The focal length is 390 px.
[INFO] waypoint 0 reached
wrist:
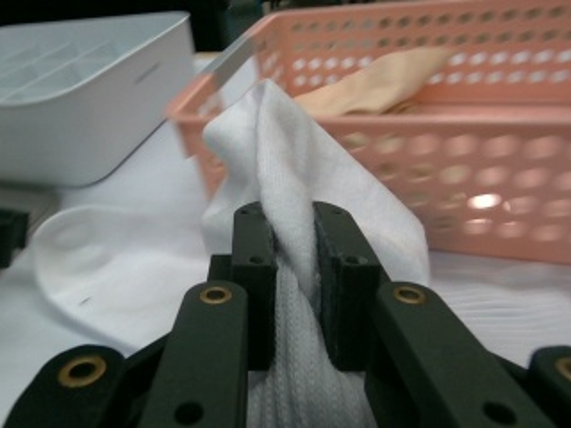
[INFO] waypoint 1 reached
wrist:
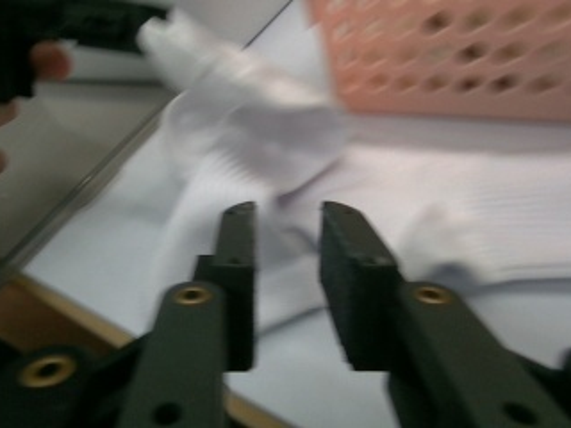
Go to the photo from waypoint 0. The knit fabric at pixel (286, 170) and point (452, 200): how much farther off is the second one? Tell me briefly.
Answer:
Just about 8.4 cm.
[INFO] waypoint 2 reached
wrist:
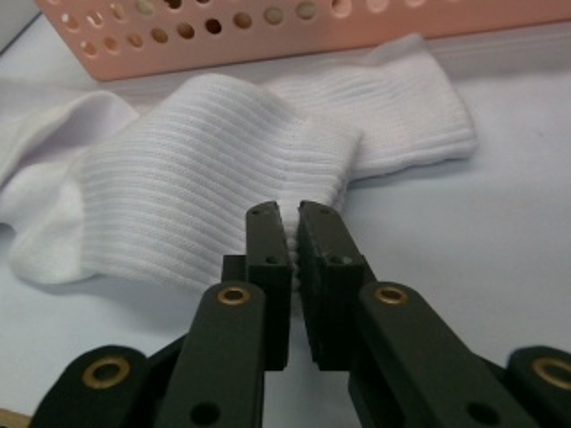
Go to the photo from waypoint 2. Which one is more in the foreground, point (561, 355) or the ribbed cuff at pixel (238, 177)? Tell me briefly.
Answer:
I'd say point (561, 355).
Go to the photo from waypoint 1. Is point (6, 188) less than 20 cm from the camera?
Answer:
no
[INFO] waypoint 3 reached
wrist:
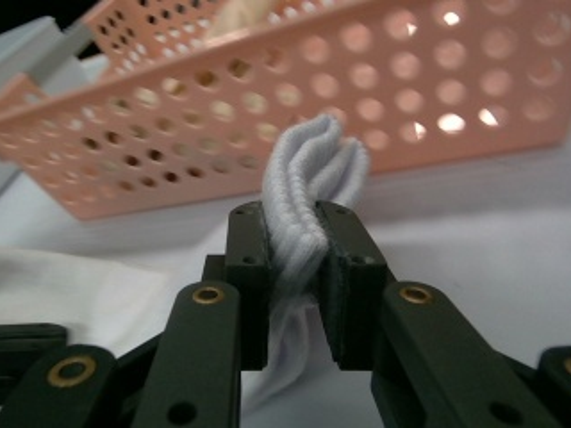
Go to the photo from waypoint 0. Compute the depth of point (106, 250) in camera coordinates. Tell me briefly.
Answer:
Roughly 24.2 cm from the viewpoint.
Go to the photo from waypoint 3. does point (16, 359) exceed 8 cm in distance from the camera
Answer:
yes
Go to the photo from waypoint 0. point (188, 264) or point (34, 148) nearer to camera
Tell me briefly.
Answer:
The closer one is point (188, 264).
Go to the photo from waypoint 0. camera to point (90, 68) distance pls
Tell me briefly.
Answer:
Roughly 40.4 cm from the viewpoint.
